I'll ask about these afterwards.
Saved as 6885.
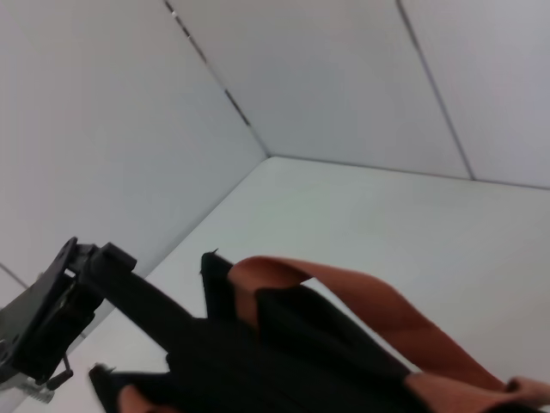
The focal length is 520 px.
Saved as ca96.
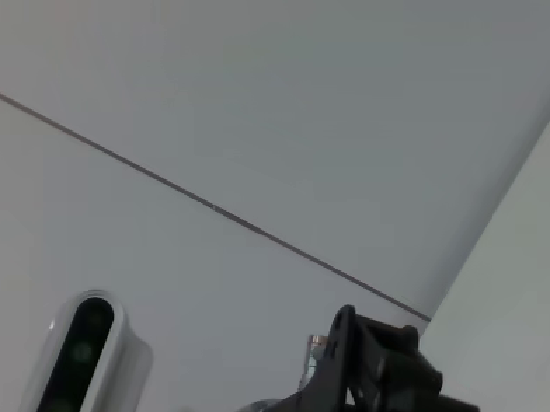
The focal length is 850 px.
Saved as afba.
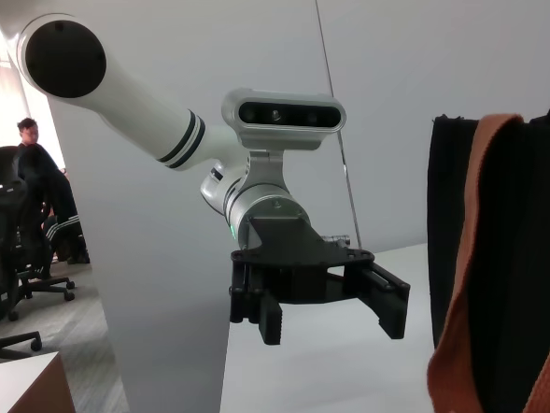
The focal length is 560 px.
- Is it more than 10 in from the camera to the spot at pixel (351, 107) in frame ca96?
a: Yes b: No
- a
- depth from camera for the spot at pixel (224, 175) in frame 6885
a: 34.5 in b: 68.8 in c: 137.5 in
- a
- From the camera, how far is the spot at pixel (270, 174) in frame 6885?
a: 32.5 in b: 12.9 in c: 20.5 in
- a
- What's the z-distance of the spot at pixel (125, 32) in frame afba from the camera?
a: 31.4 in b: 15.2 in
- a
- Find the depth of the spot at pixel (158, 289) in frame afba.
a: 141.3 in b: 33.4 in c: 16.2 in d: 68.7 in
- b
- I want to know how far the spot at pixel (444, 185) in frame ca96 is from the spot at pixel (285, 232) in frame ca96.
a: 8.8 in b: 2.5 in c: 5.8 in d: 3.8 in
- c
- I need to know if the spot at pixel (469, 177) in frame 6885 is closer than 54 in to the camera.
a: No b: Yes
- b
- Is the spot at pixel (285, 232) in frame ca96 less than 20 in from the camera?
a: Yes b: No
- b
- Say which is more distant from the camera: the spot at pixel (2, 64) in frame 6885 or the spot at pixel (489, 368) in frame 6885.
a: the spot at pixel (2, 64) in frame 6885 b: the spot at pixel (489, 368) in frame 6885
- a
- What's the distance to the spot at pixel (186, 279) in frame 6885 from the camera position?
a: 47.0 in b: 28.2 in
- b
